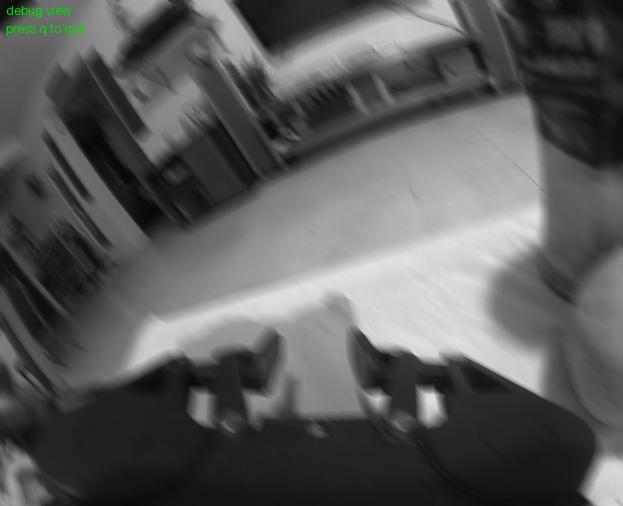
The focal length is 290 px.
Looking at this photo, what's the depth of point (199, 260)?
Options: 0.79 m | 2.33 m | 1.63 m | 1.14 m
1.63 m
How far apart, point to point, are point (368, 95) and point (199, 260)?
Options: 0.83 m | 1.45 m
1.45 m
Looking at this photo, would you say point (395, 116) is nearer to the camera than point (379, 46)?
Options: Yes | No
No
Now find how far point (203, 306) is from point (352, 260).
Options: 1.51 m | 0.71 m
0.71 m
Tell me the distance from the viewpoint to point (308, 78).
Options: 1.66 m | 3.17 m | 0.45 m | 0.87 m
1.66 m
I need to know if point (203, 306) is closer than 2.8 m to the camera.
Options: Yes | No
Yes
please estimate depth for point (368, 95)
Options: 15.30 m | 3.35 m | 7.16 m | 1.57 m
1.57 m
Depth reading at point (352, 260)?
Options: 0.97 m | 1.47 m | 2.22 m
0.97 m
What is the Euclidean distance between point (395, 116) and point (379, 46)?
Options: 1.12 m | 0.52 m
0.52 m
